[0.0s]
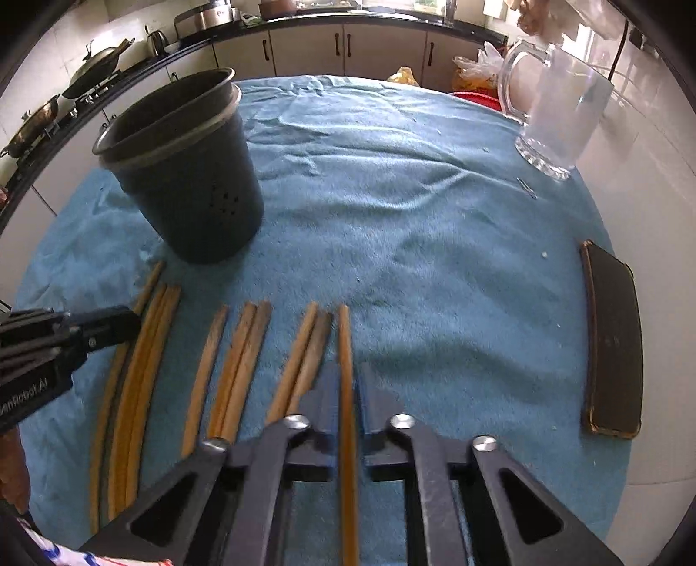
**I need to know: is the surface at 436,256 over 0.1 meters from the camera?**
Yes.

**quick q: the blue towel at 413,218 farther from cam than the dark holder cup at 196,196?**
Yes.

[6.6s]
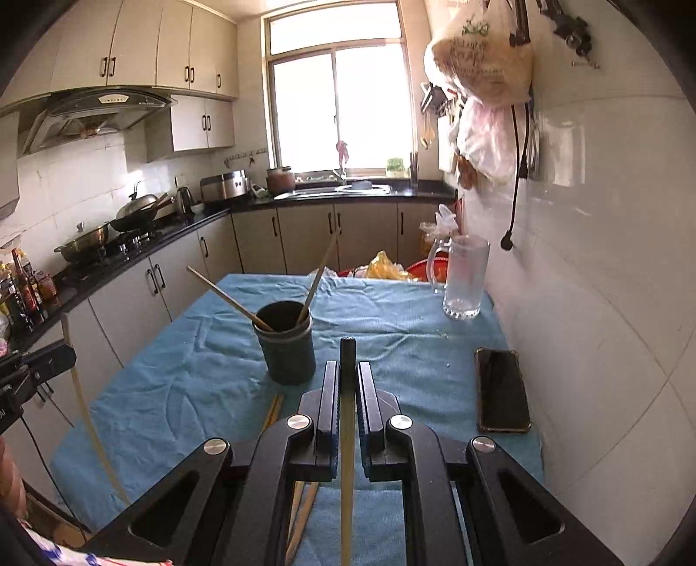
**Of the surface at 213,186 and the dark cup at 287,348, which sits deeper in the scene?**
surface at 213,186

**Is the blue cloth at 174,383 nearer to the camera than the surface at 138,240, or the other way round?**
blue cloth at 174,383

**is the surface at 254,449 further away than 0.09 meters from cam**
No.

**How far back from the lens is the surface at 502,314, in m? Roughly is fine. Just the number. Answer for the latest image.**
0.69

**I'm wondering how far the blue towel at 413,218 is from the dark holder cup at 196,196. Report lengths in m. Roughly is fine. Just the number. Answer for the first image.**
0.13

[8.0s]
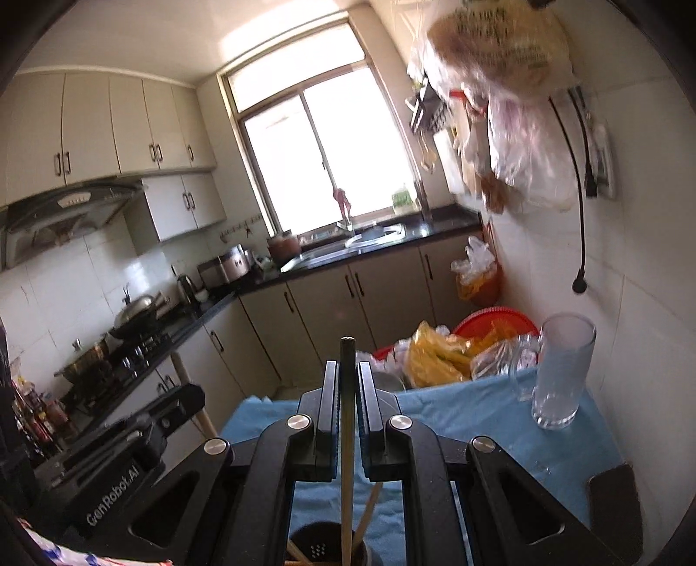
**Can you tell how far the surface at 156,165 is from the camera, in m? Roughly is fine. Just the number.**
1.18

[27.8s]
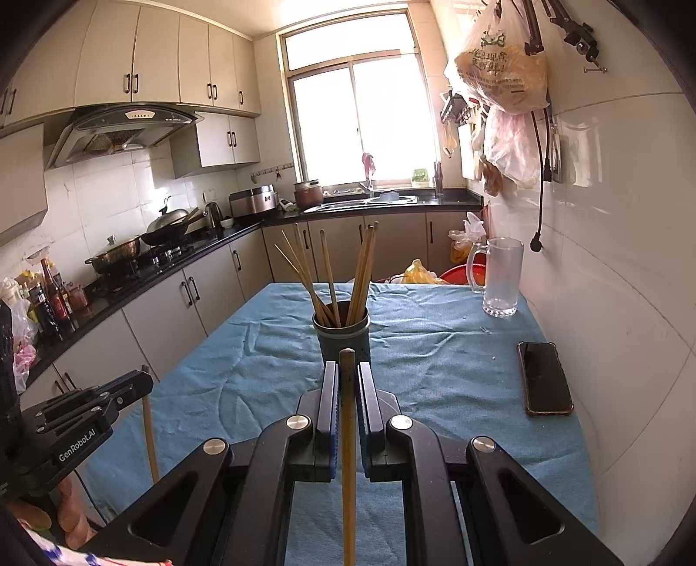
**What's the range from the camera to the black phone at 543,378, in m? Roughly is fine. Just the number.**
0.31

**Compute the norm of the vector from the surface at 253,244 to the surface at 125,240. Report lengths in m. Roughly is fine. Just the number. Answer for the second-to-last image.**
1.02

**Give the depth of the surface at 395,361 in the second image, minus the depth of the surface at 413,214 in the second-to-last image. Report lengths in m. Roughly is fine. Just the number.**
-1.29

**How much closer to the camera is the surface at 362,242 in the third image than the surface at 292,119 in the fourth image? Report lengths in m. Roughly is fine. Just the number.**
0.39

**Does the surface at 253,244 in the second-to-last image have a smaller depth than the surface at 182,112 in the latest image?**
No.

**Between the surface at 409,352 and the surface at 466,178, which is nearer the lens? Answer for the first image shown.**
surface at 409,352

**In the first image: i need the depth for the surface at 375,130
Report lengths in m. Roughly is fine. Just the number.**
0.22

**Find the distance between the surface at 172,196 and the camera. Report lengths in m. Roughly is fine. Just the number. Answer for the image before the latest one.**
1.40

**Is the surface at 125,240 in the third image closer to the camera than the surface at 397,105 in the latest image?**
Yes.

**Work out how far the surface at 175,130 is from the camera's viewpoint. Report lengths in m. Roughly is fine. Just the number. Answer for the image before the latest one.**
1.32

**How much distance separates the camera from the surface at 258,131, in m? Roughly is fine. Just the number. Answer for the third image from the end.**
1.80

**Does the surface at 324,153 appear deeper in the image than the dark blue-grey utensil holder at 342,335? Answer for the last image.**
Yes.

